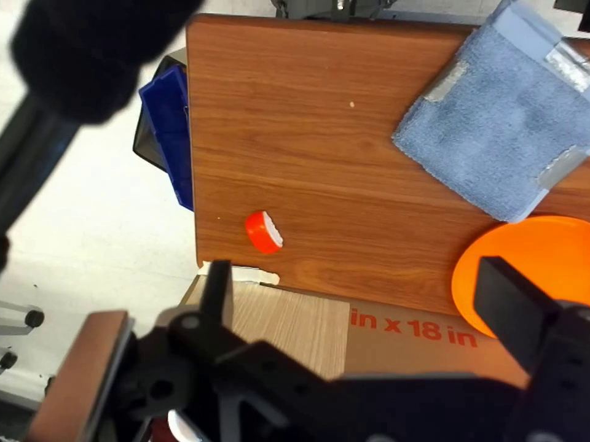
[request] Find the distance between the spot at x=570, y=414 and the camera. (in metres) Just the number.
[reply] 0.076
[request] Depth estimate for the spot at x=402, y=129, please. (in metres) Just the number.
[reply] 0.488
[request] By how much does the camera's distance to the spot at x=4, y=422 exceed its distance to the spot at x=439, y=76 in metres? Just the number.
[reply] 1.884
